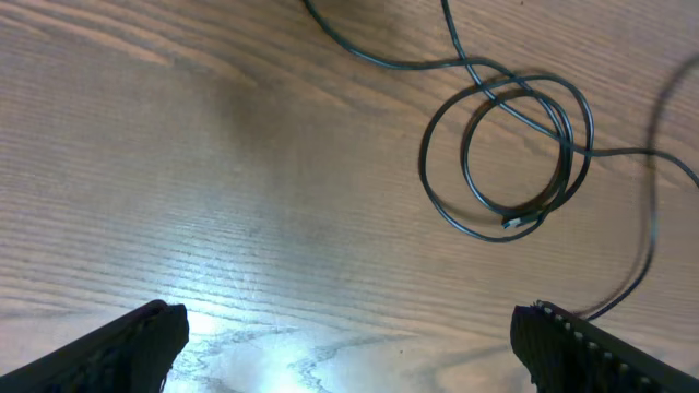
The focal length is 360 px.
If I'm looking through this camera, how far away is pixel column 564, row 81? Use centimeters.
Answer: ~33.2 centimeters
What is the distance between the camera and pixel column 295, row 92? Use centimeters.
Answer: ~27.3 centimeters
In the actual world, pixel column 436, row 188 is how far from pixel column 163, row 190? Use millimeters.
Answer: ~216 millimeters
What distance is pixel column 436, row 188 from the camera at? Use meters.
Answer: ~0.309 meters
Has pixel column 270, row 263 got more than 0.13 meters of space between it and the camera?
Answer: yes
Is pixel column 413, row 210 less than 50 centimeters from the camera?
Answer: yes
